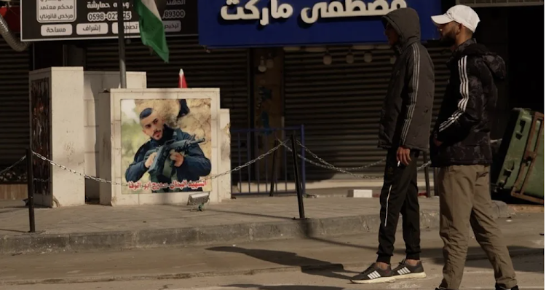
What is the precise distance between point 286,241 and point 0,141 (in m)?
10.7

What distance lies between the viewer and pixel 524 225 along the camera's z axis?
12.1 m

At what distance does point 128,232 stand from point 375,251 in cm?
255

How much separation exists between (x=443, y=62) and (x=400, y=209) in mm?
11633

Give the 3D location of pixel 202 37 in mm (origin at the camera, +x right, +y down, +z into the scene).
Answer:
(-1172, -1792, 17453)

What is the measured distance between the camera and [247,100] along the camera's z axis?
63.0 ft

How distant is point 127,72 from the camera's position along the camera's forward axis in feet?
47.9

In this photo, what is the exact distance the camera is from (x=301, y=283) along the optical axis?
307 inches

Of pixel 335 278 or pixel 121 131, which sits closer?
pixel 335 278

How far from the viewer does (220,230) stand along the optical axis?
10852 millimetres

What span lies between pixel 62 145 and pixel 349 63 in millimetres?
6959

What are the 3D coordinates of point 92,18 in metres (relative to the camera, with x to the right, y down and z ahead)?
(-3.18, -2.22, 18.41)

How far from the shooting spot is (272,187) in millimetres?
15234

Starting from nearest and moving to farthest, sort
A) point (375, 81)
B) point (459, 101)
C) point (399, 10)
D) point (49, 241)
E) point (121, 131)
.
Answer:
point (459, 101), point (399, 10), point (49, 241), point (121, 131), point (375, 81)

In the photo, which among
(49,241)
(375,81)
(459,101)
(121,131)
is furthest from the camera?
(375,81)

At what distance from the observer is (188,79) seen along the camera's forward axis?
63.8 ft

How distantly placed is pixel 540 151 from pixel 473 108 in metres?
8.37

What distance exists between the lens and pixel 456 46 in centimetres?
633

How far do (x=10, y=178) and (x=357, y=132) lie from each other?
633 cm

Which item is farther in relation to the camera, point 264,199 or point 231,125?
point 231,125

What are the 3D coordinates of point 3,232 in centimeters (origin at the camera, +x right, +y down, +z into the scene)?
(-280, 91, 1084)

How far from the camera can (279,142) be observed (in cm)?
1425
